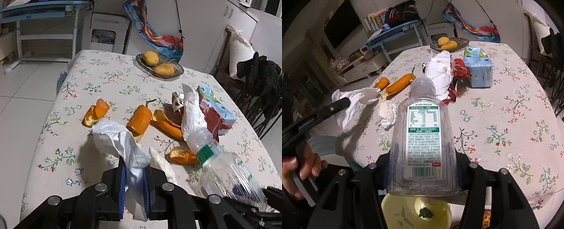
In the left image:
Compute the depth of point (81,70) in camera coordinates. Use cm. Reply in plain English.
From the lens, point (81,70) is about 33.6 cm away.
Compute the depth of point (206,207) in camera coordinates. Use cm. Reply in plain English.
The range from the camera to point (206,207) is 6.0 cm.
Going by depth from the camera, is point (240,63) the nearer one relative to point (66,173)? True or false?
false
Estimate the distance between the camera and point (63,167). Use cm. Reply in plain English.
From where the picture was taken, point (63,167) is about 16.3 cm away.
Give me the depth of point (236,101). Use cm. Reply in plain English.
Relative to the camera, point (236,101) sits at a depth of 120.0 cm.
Measure point (63,167) to point (252,44), straight line. Use cm. Reply in plain English.
Point (63,167) and point (252,44) sit about 178.2 cm from each other.
What's the length of the vector from point (236,101) to point (240,63), in cm? Reply in plain English.
Between point (236,101) and point (240,63), the distance is 37.8 cm.
From the camera, how far is point (252,44), in cm? Reply in plain English.
The camera's distance to point (252,44) comes out to 115.7 cm.
